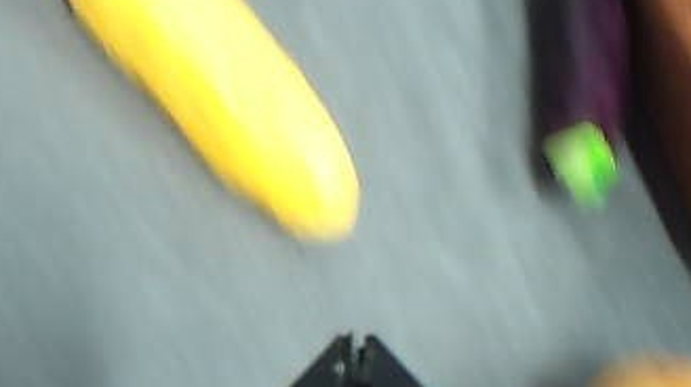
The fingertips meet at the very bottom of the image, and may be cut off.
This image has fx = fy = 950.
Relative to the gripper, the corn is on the left.
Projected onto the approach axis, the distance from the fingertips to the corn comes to 7.4 inches.
